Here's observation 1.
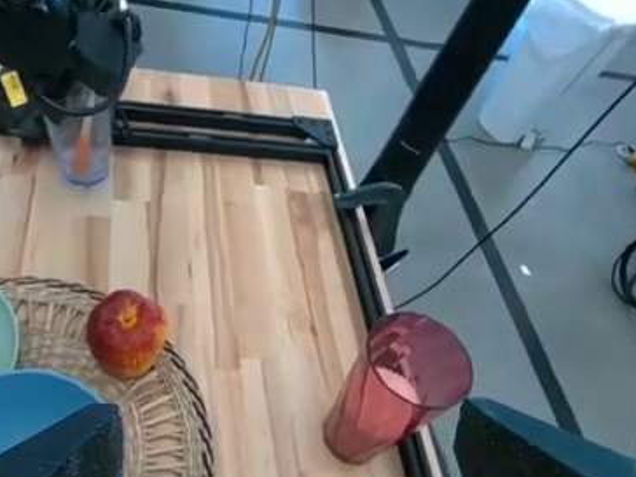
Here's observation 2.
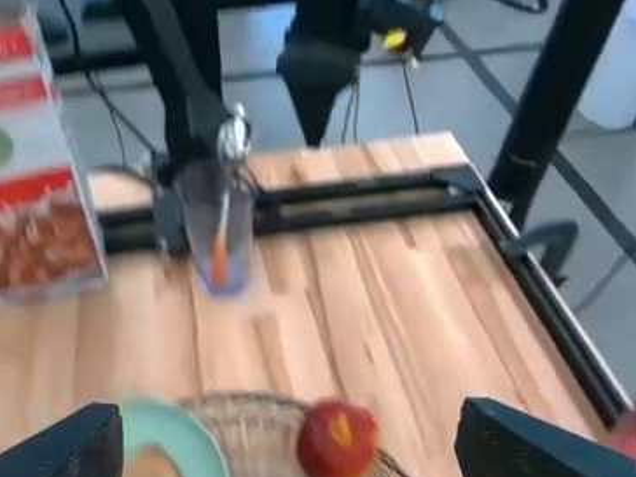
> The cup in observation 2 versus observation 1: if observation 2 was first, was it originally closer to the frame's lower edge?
No.
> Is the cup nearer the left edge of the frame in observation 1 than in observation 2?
No.
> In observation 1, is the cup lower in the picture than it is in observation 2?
Yes.
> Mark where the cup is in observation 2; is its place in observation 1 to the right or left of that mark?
Right.
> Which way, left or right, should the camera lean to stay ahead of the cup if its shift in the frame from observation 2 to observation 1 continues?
Right.
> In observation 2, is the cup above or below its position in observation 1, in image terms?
Above.
